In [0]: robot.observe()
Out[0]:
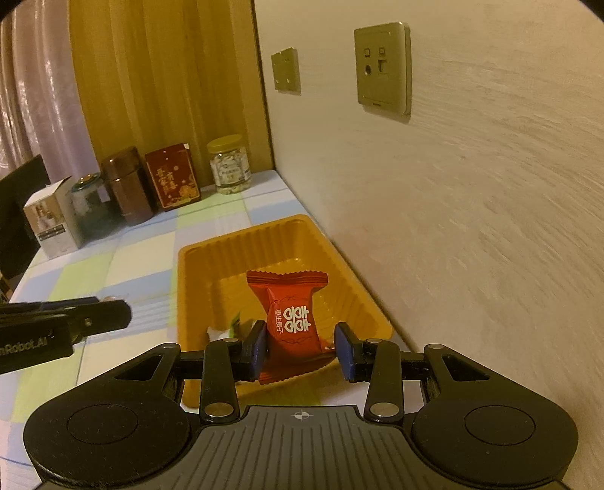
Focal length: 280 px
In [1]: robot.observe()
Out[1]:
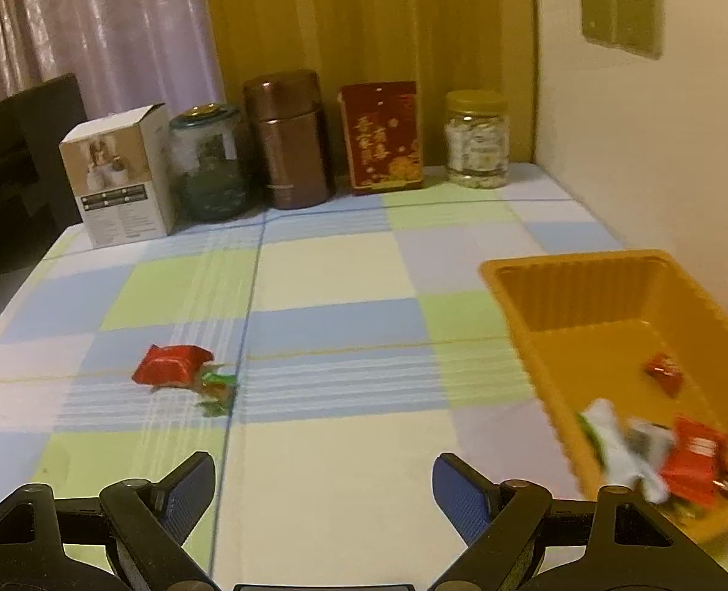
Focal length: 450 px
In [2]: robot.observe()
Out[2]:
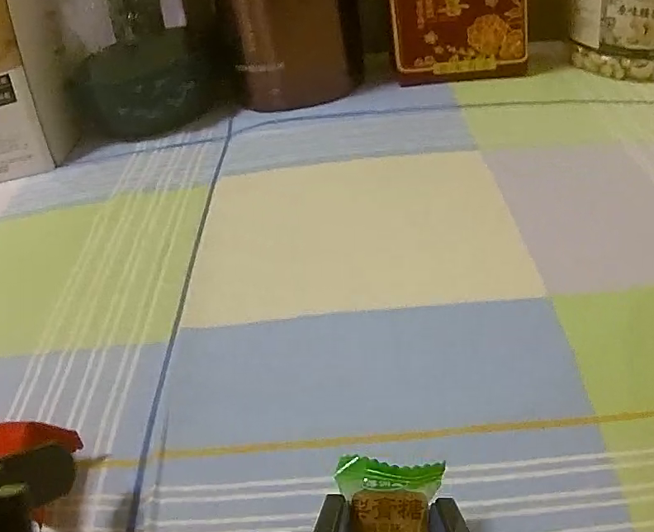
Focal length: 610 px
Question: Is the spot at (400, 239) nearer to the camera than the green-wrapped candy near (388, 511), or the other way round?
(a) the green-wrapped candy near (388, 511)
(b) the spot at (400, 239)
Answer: a

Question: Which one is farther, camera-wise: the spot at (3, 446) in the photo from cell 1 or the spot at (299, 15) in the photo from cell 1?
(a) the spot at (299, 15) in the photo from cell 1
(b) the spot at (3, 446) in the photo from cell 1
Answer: a

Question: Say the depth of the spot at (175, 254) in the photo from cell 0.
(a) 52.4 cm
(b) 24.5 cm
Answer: a

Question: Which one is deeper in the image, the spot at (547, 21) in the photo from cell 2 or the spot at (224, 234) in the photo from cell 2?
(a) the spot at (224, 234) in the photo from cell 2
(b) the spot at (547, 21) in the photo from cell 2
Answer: b

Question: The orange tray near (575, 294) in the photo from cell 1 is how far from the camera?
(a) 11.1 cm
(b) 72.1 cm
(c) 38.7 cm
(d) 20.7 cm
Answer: c

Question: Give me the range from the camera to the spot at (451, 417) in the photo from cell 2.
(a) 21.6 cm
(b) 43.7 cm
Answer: a

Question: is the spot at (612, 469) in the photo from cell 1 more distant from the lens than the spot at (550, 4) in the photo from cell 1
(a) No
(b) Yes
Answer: a

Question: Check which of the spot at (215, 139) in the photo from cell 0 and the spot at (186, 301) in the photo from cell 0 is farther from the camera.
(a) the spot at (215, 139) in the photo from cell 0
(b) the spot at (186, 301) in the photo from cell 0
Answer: a

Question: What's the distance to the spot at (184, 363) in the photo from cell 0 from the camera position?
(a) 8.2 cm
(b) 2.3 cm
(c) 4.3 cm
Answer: a

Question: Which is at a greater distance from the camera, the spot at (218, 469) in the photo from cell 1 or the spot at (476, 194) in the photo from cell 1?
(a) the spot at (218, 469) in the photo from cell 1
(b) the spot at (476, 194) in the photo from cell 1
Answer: b

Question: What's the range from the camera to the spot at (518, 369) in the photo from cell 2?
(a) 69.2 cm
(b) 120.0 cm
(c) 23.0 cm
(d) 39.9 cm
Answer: c

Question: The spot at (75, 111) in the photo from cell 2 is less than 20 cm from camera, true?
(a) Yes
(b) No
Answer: b

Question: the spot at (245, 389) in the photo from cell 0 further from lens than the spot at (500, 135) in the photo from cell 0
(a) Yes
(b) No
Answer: a

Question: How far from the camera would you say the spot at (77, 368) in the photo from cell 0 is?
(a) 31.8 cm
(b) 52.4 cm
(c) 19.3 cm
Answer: a

